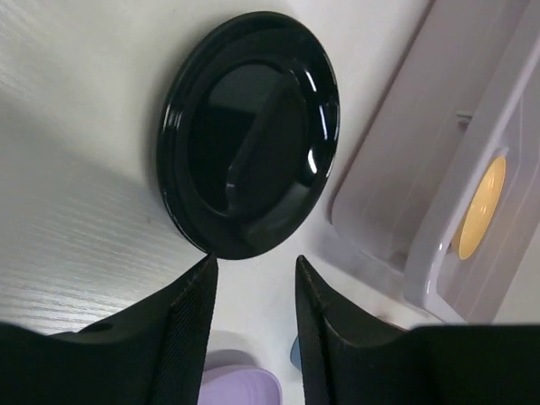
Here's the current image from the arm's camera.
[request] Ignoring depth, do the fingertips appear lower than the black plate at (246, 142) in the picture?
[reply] Yes.
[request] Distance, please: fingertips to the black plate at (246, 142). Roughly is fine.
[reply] The distance separating the black plate from the fingertips is 0.10 m.
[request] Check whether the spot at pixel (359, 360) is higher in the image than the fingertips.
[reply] No.
